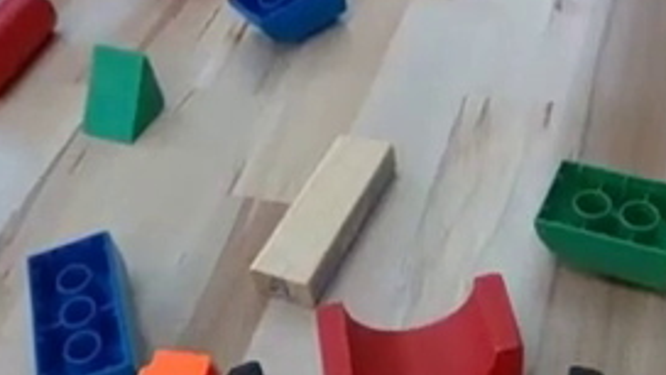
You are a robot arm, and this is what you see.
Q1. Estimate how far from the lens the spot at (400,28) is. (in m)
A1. 0.40 m

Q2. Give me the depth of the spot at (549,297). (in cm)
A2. 27 cm

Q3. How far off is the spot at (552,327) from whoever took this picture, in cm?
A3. 27 cm

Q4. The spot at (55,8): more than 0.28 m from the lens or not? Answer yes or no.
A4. Yes

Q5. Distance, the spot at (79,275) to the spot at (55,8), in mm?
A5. 227 mm

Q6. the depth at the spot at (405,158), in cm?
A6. 33 cm

